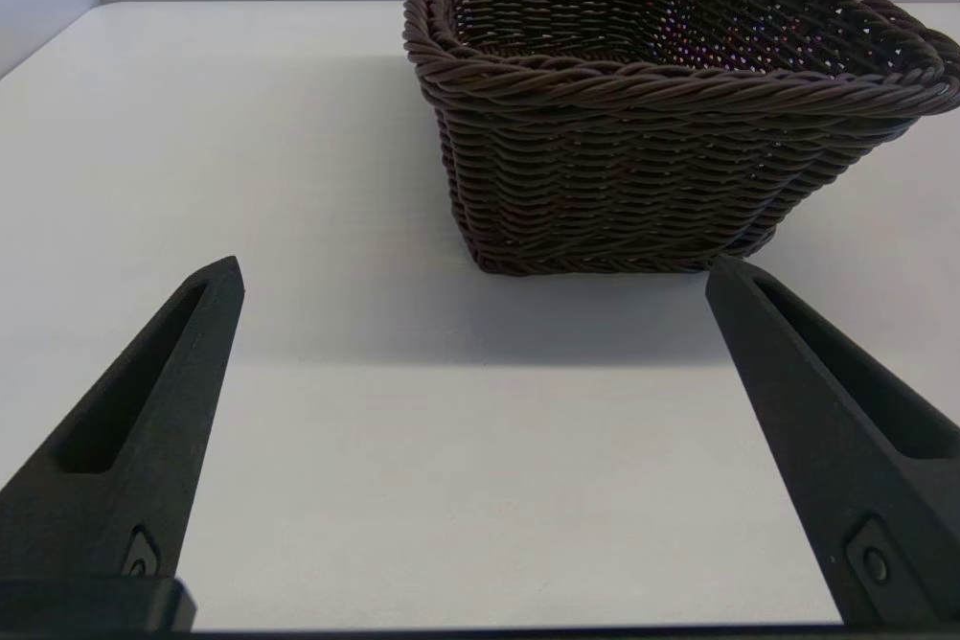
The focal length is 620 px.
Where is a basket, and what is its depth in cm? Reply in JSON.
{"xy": [658, 179], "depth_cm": 23.3}
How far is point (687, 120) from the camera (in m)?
0.203
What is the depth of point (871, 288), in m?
0.276
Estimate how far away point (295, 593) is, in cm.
17.9
